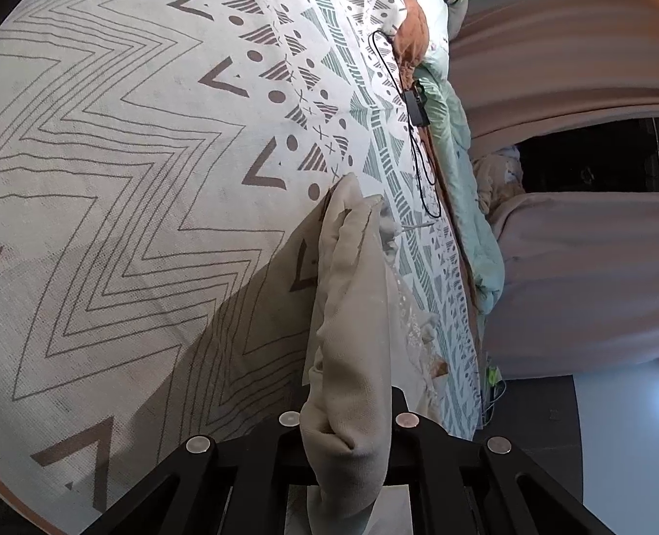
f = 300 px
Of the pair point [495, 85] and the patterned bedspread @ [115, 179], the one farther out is point [495, 85].
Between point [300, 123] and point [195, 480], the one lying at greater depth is point [300, 123].
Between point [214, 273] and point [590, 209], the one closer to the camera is point [214, 273].
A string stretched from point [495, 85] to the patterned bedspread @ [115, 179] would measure 1.632 metres.
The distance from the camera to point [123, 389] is 0.096 metres.
